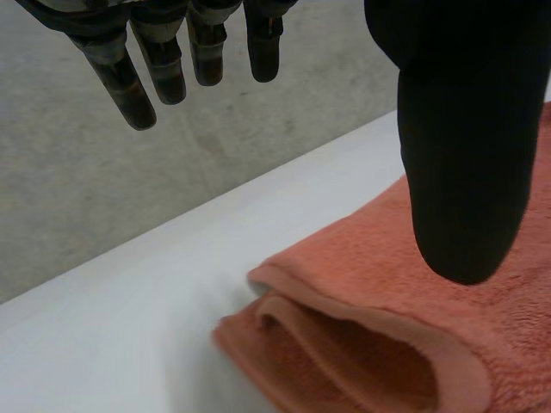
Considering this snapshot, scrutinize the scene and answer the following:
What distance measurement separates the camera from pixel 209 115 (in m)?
0.657

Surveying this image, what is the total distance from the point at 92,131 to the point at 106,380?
43.5 centimetres

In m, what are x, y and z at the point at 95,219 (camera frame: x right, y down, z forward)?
(-0.320, 0.018, 0.594)

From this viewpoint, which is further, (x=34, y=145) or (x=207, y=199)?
(x=207, y=199)

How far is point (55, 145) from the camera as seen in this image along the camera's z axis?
553 mm

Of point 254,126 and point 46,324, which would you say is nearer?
point 46,324

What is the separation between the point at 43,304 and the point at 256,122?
485mm

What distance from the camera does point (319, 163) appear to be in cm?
66.4

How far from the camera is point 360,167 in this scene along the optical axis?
23.04 inches

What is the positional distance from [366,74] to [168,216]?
1.848 ft

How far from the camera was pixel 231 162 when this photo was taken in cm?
68.9

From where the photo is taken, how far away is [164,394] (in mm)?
259

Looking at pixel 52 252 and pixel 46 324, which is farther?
pixel 52 252

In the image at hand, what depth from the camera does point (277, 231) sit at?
443mm

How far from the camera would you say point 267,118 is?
27.97 inches

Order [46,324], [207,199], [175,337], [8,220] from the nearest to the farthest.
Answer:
[175,337] → [46,324] → [8,220] → [207,199]

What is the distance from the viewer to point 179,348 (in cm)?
29.7

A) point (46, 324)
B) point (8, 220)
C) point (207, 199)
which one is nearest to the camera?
point (46, 324)

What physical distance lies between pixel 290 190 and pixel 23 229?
1.456ft

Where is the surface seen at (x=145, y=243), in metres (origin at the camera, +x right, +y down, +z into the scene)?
(-0.222, 0.057, 0.570)

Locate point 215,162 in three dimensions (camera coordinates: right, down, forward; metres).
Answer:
(-0.121, -0.094, 0.676)

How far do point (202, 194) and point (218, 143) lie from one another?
10.7 cm

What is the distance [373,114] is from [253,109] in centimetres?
31.8
